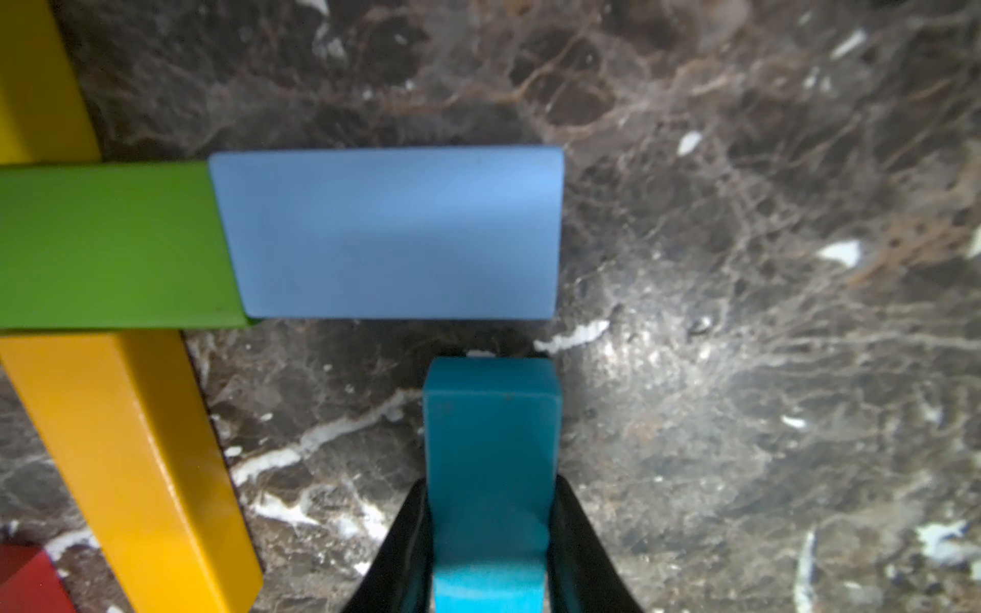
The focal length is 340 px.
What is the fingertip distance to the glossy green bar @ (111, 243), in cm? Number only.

9.6

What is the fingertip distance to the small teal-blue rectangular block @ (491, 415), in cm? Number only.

3.6

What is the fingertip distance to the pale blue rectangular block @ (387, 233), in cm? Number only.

7.2

